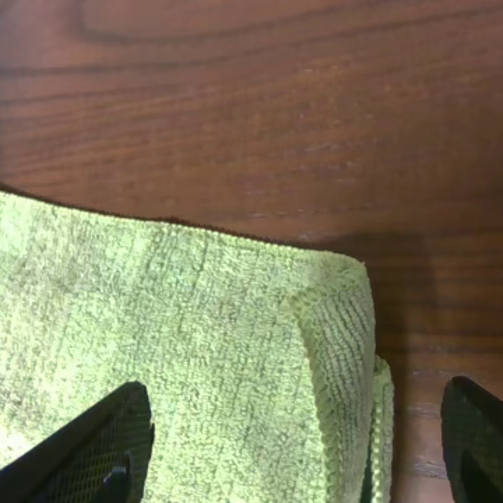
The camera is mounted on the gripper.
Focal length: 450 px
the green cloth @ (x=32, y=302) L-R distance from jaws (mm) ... left 117
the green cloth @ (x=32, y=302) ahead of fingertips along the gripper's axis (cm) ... 10.5
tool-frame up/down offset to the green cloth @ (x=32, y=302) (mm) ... down 36
